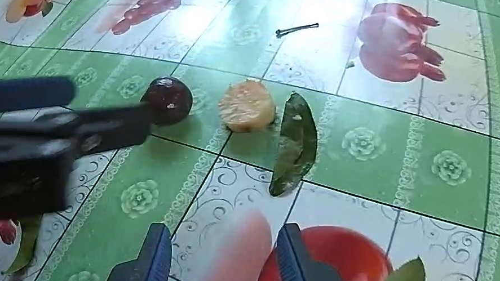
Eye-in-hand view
How much jaw opening does the pale cut round fruit slice at (244, 106) require? About 2.9 cm
Estimate how far from the lens the pale cut round fruit slice at (244, 106) is. About 18.5 cm
